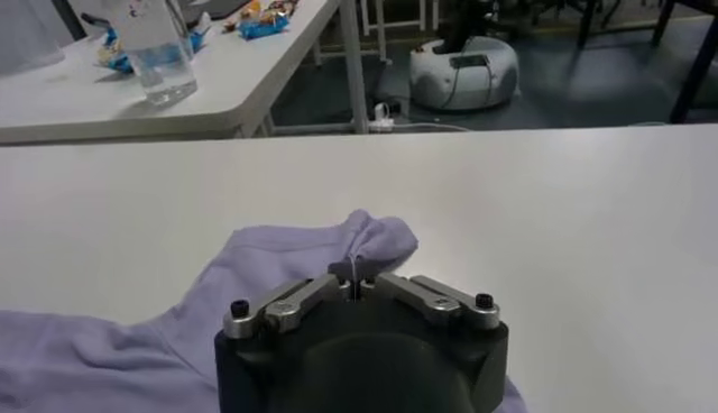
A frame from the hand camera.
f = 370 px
Prompt: Work out how far point <523, 339> is from the camera's viewpoint.
1. 742 millimeters
2. 377 millimeters
3. 191 millimeters
4. 97 millimeters
Response: 3. 191 millimeters

Prompt: How far apart are point <530, 111> and point <361, 187> in real space, point to point?
1. 3060 millimeters
2. 1924 millimeters
Response: 2. 1924 millimeters

Prompt: If I'm looking through this camera, how far away is point <301, 31>?
1. 698 millimeters
2. 1211 millimeters
3. 2101 millimeters
4. 3645 millimeters
Response: 1. 698 millimeters

Prompt: From the camera, how far is point <571, 20>?
1. 4346 millimeters
2. 2893 millimeters
3. 6527 millimeters
4. 1926 millimeters
Response: 2. 2893 millimeters

Prompt: How much farther off is point <530, 111> than point <361, 187>?
1. 3582 millimeters
2. 1638 millimeters
Response: 2. 1638 millimeters

Prompt: is point <209, 122> further away than 1000 millimeters from cam
1. No
2. Yes
Response: 1. No

